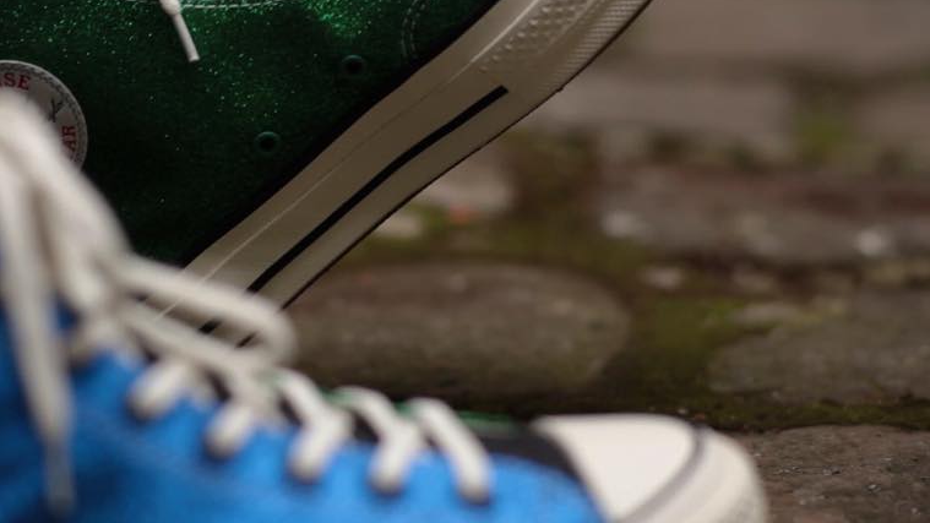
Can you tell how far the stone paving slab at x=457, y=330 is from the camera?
about 71.7cm
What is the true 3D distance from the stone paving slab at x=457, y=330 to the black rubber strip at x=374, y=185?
about 8.7cm
